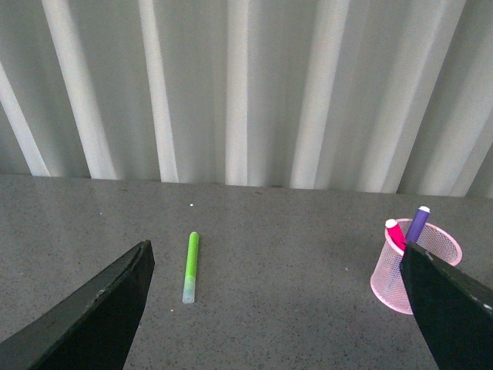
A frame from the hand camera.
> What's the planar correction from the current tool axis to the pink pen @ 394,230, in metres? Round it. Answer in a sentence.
In the end effector's frame, pointing the fingers straight at the pink pen @ 394,230 calls for a shift of 0.19 metres right and 0.18 metres down.
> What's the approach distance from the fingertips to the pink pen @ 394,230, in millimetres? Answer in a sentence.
The gripper's remaining advance to be level with the pink pen @ 394,230 is 244 millimetres.
